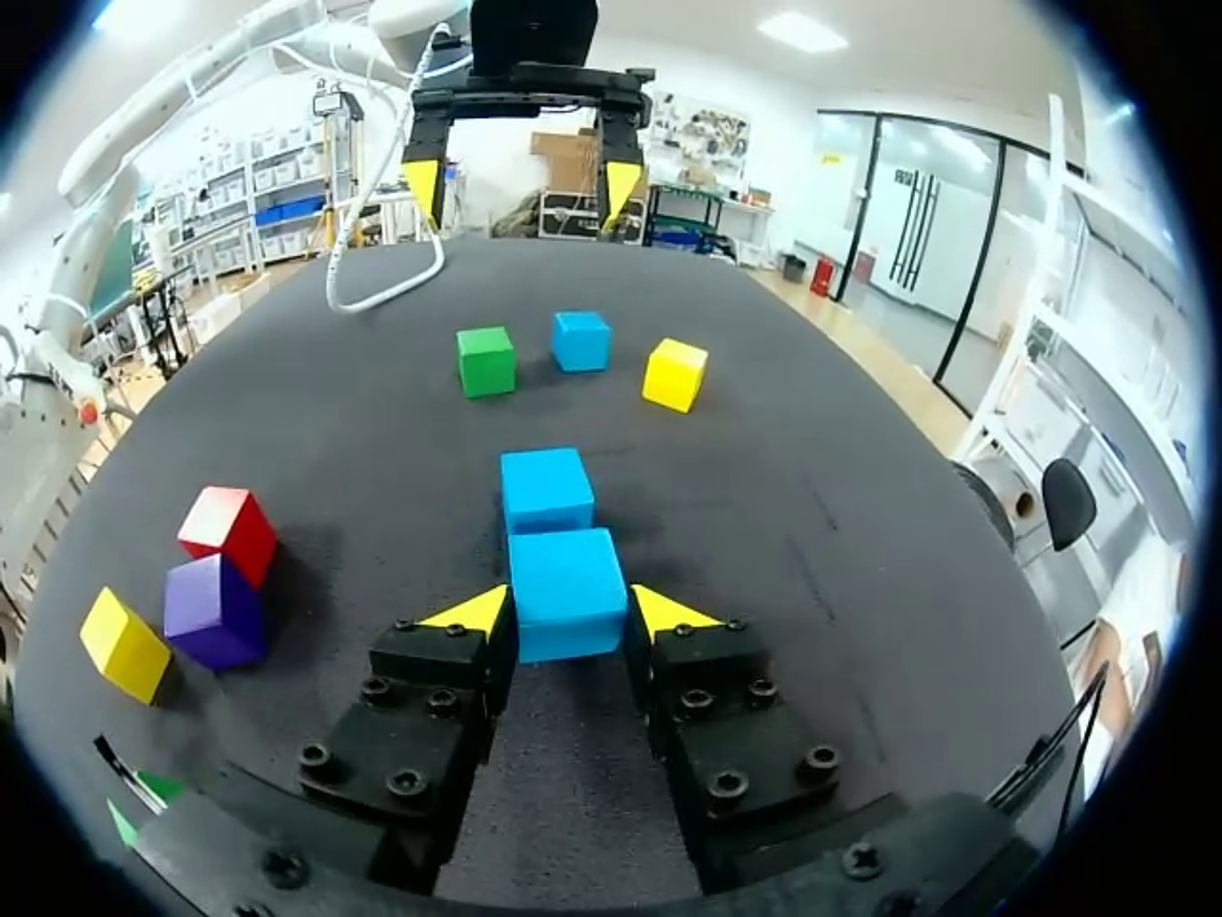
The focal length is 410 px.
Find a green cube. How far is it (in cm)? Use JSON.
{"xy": [485, 348], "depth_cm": 21.7}
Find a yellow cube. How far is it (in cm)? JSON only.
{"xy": [676, 363], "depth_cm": 22.6}
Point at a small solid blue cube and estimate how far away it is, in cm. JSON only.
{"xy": [569, 593], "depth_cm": 10.0}
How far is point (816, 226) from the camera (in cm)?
387.8
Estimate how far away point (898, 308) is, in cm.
305.8
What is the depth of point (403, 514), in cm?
15.9
